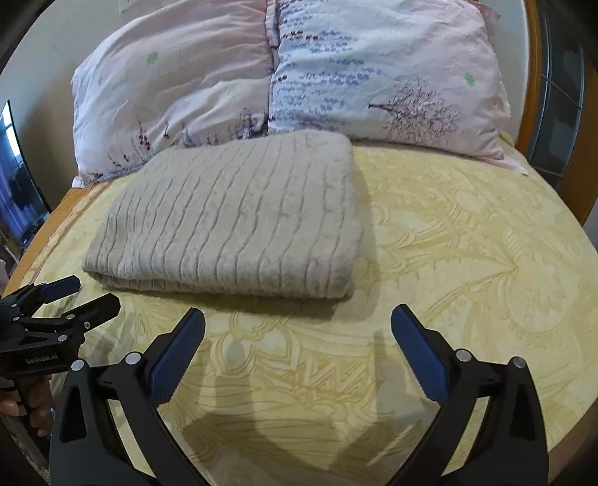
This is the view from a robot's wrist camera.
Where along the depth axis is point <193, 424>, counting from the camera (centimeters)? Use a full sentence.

Point <193, 424> lies at roughly 8.9 centimeters from the camera.

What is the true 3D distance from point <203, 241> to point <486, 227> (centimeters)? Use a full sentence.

In the real scene, point <203, 241> and point <486, 227> are separated by 25.0 centimeters, point to point.

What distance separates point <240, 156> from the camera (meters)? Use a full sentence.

The range from the camera to point <240, 156> is 0.196 meters.

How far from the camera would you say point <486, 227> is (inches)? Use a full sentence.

Point <486, 227> appears at a camera distance of 6.8 inches.

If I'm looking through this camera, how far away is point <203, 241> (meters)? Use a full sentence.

The depth of point <203, 241> is 0.135 meters.

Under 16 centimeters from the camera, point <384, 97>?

no

